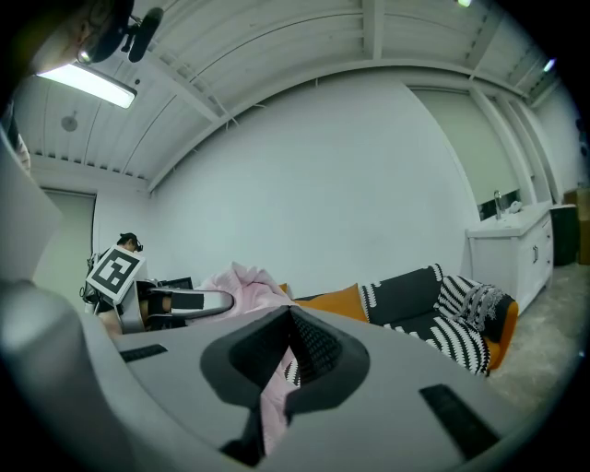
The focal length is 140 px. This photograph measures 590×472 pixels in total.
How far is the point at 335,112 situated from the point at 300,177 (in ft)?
2.623

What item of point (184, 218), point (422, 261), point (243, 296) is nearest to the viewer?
point (243, 296)

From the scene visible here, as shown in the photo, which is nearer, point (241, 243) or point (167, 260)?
point (241, 243)

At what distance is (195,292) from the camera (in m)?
0.143

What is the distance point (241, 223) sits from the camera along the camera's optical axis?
4.218 feet

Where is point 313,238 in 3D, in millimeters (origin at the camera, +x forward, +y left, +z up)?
(1110, -144, -19)

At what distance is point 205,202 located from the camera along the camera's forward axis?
4.679 feet

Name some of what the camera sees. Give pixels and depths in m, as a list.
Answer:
- cloth [244, 281]: 0.192 m

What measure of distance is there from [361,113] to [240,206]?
4.925ft

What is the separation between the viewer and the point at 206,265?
141.2cm

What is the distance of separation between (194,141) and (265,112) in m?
0.988

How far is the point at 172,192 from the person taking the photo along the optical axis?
1.623 metres

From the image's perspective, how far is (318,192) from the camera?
1.108 meters

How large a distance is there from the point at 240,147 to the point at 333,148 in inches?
38.83

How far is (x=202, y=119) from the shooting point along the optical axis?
3.750 feet

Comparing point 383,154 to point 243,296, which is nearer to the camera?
point 243,296

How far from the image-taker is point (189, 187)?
1.514 metres

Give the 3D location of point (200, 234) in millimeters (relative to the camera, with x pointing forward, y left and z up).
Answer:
(1440, 1110, 16)
